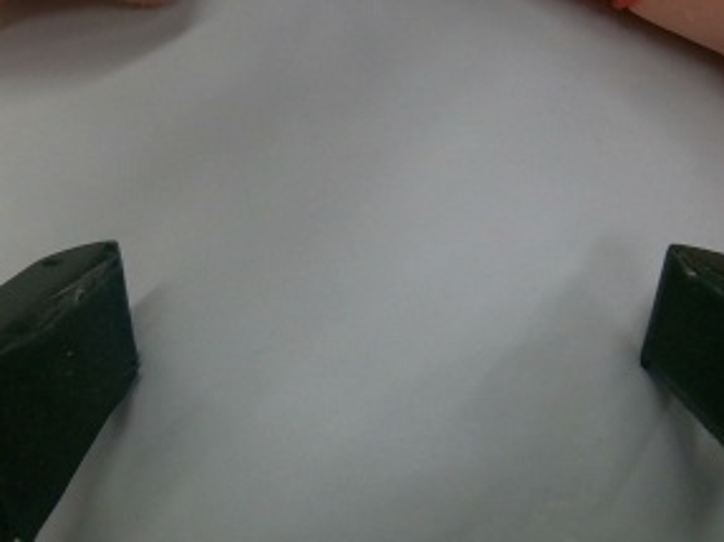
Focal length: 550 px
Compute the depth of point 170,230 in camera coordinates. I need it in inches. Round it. 4 inches
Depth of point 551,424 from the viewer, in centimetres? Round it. 9 centimetres
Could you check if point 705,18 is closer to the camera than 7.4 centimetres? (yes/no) no
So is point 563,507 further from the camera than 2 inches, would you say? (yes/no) yes
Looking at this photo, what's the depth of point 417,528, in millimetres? 87 millimetres
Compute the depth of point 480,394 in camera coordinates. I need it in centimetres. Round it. 10 centimetres
